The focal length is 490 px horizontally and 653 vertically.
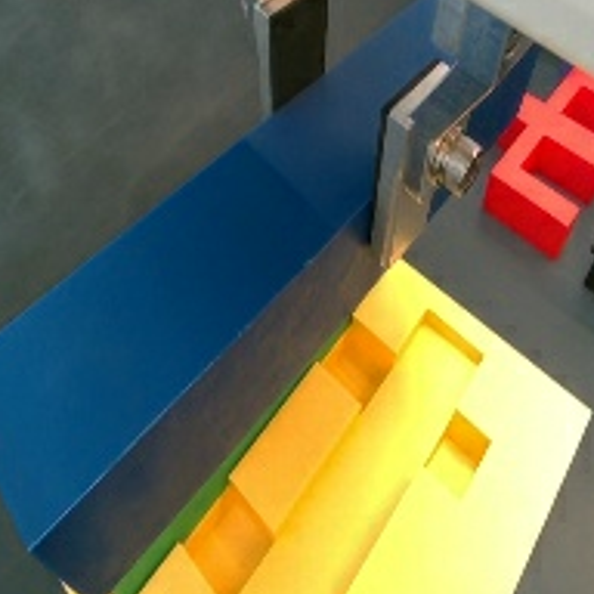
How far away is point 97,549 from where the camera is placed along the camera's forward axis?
11.3 centimetres

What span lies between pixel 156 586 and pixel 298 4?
7.96 inches

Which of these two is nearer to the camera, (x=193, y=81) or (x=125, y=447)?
(x=125, y=447)

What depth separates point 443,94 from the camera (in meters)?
0.117

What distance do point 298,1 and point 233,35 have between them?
320 mm

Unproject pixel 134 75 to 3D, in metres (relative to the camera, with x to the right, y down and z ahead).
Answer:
(-0.131, -0.134, 0.388)

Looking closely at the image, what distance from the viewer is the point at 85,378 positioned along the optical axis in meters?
0.110

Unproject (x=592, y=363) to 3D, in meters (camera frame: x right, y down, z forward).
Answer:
(0.208, 0.035, 0.334)

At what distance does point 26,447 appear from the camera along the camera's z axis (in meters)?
0.103

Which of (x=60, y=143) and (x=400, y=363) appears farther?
(x=60, y=143)

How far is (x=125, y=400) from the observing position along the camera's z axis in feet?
0.355

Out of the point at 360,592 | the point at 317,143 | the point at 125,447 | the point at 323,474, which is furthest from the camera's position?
the point at 323,474

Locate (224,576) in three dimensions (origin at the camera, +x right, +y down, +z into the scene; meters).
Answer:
(-0.038, 0.111, 0.259)

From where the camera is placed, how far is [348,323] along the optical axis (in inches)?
11.97

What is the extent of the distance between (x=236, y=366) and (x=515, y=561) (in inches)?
7.01

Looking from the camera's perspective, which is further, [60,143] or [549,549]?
[60,143]

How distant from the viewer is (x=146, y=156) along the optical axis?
39.4cm

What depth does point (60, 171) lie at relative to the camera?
0.361m

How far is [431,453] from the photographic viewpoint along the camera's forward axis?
0.272 m

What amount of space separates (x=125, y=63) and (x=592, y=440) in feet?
1.302

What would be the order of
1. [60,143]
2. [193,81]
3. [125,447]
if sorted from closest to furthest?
1. [125,447]
2. [60,143]
3. [193,81]

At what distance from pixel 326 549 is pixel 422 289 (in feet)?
0.432

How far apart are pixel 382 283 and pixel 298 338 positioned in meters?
0.173
